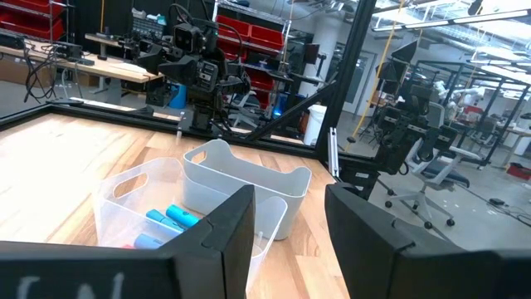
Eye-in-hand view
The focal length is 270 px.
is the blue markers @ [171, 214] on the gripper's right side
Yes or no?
no

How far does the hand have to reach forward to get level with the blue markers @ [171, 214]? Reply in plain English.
The forward distance from the fingertips along the gripper's axis to the blue markers @ [171, 214] is 193 mm.

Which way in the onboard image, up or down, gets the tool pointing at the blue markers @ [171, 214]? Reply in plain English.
Judging by the wrist camera, the tool tip reaches alignment with the blue markers @ [171, 214] by moving down.

